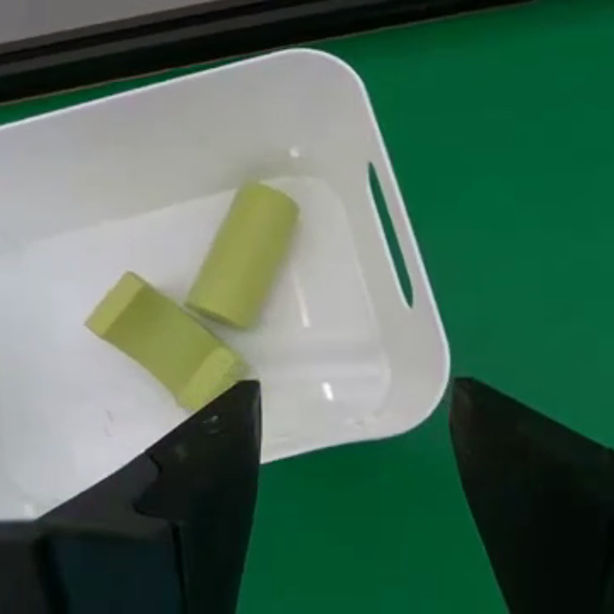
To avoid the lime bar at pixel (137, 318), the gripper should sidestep right.
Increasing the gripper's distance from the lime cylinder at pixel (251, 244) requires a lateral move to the right.
